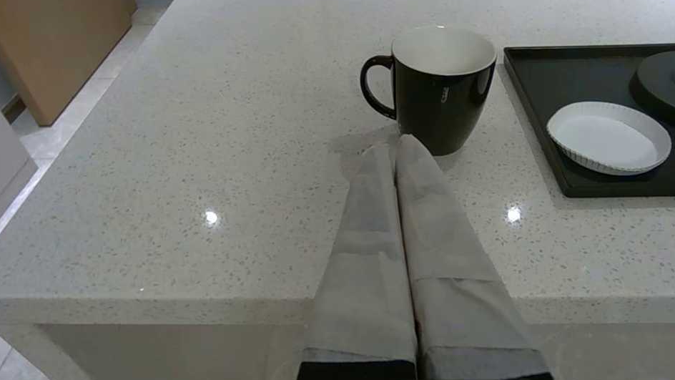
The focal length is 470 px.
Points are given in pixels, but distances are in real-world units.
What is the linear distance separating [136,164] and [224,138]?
89mm

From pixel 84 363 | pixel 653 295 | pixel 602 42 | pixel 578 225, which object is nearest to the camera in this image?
pixel 653 295

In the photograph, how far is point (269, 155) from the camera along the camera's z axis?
1.530ft

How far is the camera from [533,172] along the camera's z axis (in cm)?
43.1

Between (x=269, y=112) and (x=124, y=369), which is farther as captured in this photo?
(x=269, y=112)

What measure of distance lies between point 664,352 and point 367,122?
107.9 cm

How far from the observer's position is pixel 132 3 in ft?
9.877

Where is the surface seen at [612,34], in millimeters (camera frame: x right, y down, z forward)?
(373, -210, 611)

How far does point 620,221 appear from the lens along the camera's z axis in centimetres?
38.2

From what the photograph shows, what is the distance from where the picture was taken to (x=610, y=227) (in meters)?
0.379

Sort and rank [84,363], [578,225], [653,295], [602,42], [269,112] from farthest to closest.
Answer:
[602,42] → [269,112] → [84,363] → [578,225] → [653,295]

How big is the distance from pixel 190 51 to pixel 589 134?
19.75 inches

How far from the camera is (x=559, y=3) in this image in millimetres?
691

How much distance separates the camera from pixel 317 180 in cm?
43.7

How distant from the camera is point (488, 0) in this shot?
0.715m

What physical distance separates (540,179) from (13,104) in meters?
2.330

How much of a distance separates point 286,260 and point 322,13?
18.46 inches

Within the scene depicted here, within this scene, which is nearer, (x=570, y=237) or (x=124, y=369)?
(x=570, y=237)

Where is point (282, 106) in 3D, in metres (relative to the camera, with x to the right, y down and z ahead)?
(-0.060, -0.095, 0.530)

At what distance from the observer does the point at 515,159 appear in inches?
17.57

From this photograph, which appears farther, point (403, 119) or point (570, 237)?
point (403, 119)

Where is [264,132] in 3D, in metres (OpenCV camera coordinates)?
(-0.075, -0.062, 0.497)

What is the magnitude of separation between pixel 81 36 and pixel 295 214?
8.173 feet
